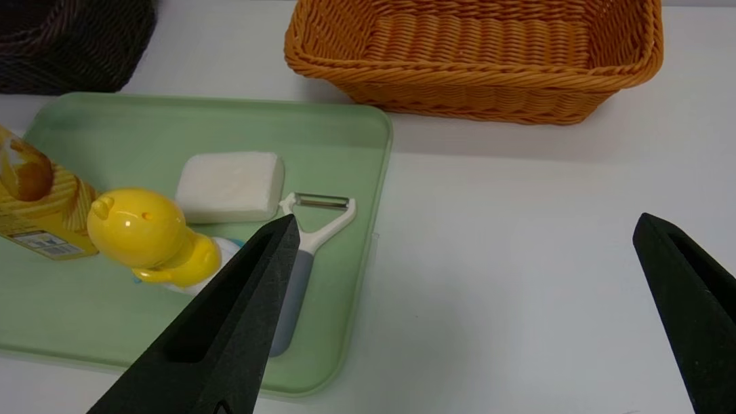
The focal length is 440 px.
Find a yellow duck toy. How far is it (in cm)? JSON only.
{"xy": [141, 235], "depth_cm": 26.9}
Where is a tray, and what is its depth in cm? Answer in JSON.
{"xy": [75, 313], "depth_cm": 36.7}
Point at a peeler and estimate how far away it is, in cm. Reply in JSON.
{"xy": [316, 238], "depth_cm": 36.3}
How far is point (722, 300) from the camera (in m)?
0.09
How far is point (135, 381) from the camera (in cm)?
6.8
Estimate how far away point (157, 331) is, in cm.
35.4
